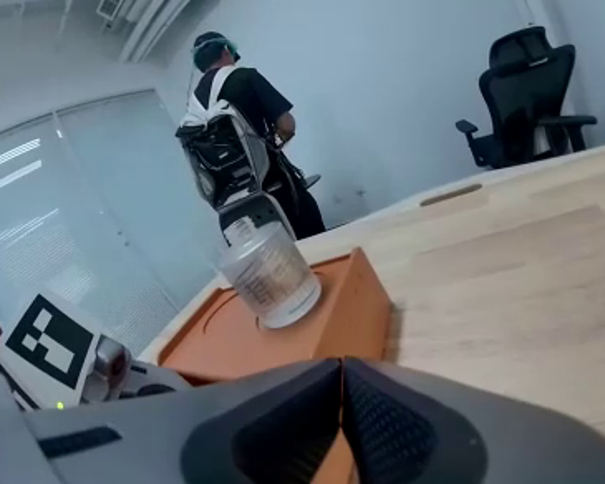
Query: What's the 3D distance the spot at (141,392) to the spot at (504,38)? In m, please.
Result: 1.467 meters
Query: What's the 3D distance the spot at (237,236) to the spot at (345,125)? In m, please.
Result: 2.025 meters
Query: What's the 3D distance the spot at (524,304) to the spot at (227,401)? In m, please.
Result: 0.230 meters
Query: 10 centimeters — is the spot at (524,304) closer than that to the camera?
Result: no
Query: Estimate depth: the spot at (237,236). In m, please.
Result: 0.218 meters
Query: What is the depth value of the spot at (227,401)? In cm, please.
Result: 7.8 centimeters
